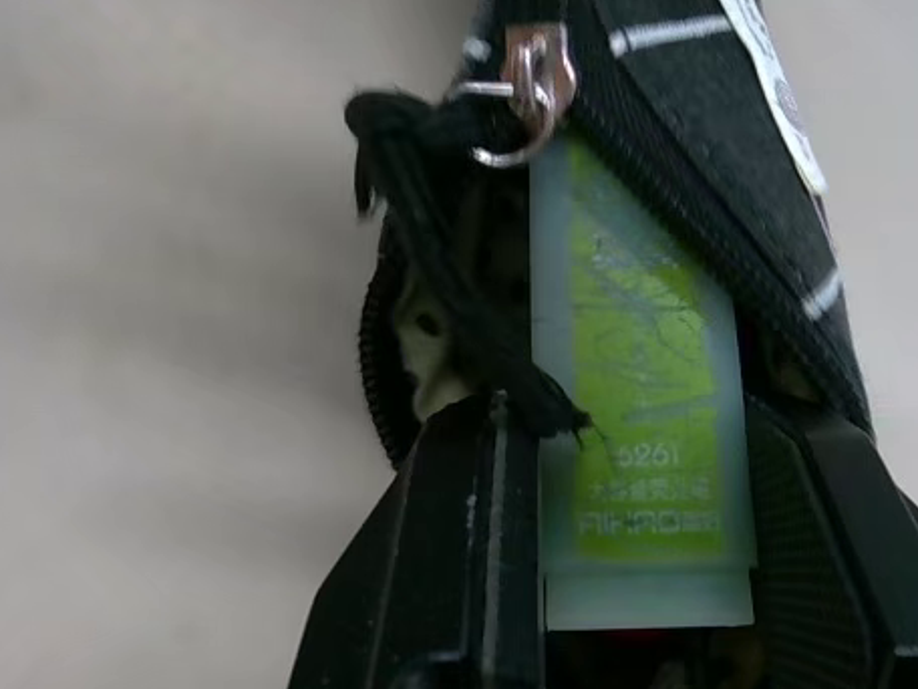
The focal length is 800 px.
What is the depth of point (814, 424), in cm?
8.0
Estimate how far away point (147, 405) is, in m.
0.142
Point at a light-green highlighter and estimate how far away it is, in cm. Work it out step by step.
Position in the image: (639, 411)
Opposite edges: (634, 195), (650, 628)
Apparent size = sqrt((650 - 634)^2 + (628 - 195)^2) = 433 px
Physical size: about 4.7 cm
Distance from the camera = focal length * physical size / apparent size = 800 * 4.7 / 433 = 8.7 cm
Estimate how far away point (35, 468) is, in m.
0.132
